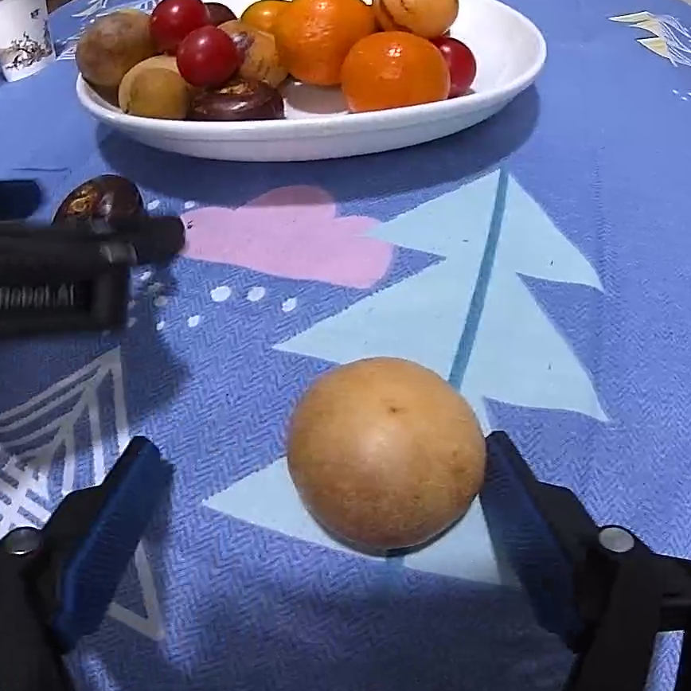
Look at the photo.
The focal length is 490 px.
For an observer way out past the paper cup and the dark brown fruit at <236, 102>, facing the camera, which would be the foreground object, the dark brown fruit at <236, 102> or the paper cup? the paper cup
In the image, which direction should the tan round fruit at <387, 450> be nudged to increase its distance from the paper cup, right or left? right
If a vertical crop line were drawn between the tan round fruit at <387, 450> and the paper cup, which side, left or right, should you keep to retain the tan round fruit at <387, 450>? right
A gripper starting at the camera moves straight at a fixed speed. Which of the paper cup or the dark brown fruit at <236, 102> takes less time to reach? the dark brown fruit
